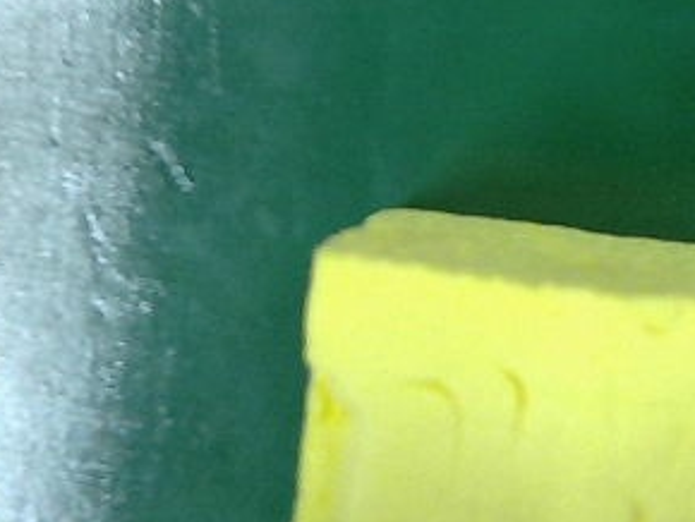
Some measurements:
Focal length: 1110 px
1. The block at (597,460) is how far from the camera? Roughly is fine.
0.12 meters.
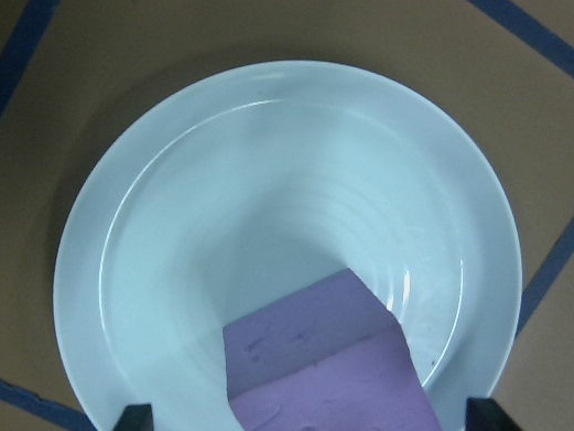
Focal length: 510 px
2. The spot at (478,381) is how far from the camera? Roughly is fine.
0.22 meters.
